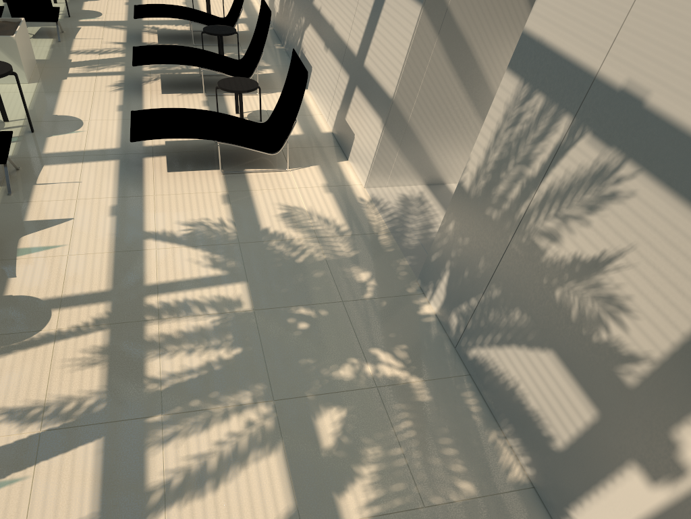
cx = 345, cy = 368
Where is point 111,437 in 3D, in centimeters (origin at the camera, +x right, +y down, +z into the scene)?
(-164, 48, 412)

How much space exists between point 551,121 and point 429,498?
270 centimetres

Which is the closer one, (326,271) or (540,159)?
(540,159)

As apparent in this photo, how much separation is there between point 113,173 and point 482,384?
5115 mm

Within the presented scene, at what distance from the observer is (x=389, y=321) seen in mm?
5284

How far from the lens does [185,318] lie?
512 centimetres

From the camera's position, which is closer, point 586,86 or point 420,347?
point 586,86

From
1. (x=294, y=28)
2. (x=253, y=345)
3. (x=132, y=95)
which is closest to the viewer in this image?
(x=253, y=345)

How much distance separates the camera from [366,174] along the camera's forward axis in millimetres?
7071

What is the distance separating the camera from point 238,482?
12.9 ft

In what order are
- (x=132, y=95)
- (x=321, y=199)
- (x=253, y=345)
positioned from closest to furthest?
(x=253, y=345) < (x=321, y=199) < (x=132, y=95)

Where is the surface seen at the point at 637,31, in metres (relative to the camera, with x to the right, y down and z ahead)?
(1.68, -1.94, 3.39)

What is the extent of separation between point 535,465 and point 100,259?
4378 mm

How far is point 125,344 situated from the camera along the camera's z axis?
4.82m

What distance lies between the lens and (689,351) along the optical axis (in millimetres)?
2996

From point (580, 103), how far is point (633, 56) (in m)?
0.42

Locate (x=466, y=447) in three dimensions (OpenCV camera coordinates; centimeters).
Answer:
(88, 57, 428)

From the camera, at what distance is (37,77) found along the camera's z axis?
911 centimetres

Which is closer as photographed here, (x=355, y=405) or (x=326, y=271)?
(x=355, y=405)

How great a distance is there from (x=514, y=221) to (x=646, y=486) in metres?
2.13

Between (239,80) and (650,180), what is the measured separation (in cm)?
651

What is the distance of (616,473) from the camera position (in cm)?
340

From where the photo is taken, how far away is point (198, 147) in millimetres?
7660
